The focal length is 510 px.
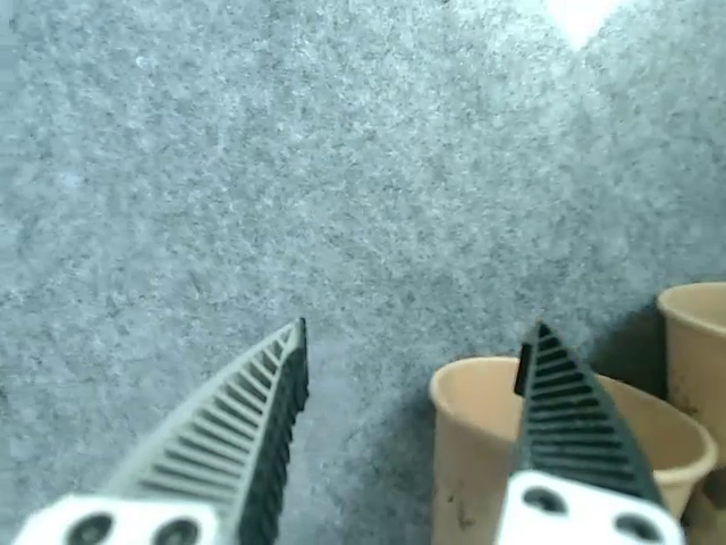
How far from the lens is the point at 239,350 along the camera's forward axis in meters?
0.167

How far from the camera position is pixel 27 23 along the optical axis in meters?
0.159

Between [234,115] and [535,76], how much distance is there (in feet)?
0.304

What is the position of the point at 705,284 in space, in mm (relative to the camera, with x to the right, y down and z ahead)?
(112, 5, 164)

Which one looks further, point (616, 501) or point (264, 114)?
point (264, 114)

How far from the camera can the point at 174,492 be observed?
0.267 ft

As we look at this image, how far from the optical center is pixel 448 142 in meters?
0.160

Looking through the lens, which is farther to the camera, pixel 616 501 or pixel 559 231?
pixel 559 231

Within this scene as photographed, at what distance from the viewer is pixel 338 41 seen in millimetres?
158

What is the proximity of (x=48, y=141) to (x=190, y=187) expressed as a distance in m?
0.046

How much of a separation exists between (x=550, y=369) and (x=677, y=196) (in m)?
0.087

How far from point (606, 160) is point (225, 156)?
117 millimetres

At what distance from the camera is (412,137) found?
160mm

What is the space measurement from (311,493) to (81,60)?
0.156 metres

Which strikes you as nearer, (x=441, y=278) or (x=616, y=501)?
(x=616, y=501)

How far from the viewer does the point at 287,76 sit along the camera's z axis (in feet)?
0.524

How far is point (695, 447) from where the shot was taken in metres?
0.130

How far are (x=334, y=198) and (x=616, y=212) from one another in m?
0.087

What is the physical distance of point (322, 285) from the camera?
6.48 inches

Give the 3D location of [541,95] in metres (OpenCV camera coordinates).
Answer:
(0.058, -0.052, 0.157)

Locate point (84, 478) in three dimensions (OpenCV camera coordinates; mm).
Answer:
(-89, 70, 172)
